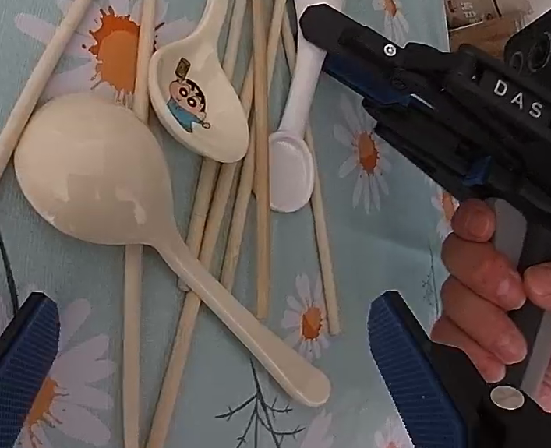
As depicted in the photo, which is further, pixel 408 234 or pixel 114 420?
pixel 408 234

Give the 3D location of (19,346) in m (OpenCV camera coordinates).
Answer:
(-0.051, 0.026, 0.086)

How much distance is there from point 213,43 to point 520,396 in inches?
5.72

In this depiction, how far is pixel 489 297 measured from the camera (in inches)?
7.66

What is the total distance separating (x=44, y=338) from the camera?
100 mm

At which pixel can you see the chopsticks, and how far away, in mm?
[259, 122], 181 mm

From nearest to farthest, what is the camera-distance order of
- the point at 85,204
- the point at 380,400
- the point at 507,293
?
1. the point at 85,204
2. the point at 507,293
3. the point at 380,400

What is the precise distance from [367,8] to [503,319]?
205 millimetres

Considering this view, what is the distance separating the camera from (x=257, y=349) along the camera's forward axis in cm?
17.0

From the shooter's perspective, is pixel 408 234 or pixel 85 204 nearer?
pixel 85 204

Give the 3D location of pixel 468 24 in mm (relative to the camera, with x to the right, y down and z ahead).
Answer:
(189, -183, 404)

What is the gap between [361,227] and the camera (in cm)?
24.9

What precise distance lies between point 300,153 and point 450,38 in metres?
0.299

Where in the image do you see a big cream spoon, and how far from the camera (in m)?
[100,177], 0.120 m

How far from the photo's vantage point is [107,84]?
13.5cm

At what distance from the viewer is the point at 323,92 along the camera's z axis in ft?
0.757

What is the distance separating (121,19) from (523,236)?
0.607 feet

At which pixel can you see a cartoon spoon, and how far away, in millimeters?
(197, 99), 161 millimeters

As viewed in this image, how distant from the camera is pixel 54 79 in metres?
0.122

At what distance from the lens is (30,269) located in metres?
0.114
